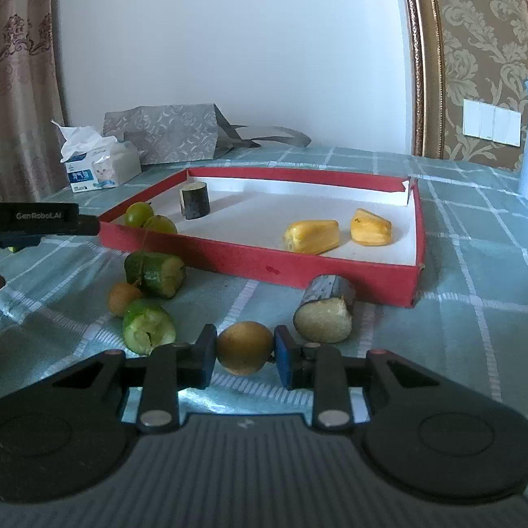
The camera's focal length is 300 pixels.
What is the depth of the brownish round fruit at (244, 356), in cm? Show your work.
Physical size ≈ 2.4 cm
Opposite edges: (244, 321), (244, 375)
Apparent size = 375 - 321 = 54 px
Depth = focal length * physical size / apparent size = 300 * 2.4 / 54 = 13.3 cm
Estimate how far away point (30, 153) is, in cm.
90.3
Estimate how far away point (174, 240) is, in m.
0.256
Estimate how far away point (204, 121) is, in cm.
56.1
